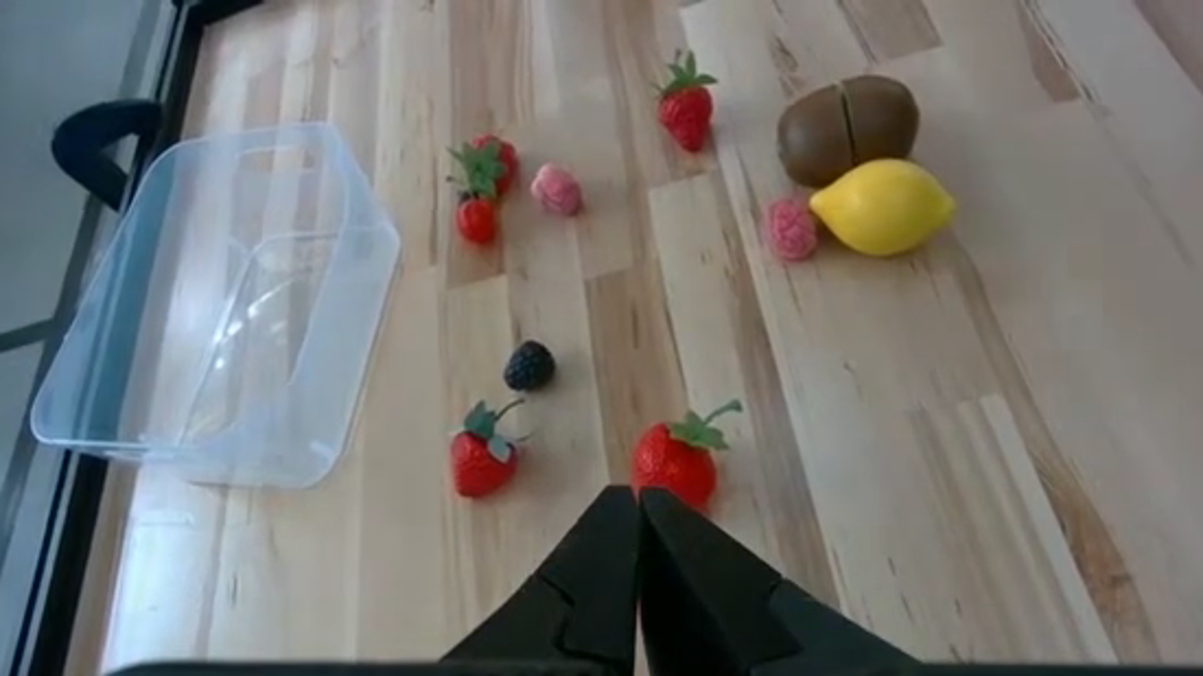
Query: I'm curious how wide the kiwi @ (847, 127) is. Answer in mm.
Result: Probably around 38 mm.
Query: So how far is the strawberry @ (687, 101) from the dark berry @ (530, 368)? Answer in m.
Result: Roughly 0.170 m.
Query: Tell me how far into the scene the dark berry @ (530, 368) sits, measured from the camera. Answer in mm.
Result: Roughly 350 mm from the viewpoint.
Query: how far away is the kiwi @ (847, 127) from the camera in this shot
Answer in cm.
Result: The camera is 32.8 cm from the kiwi @ (847, 127).
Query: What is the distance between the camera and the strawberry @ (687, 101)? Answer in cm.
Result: About 38.1 cm.
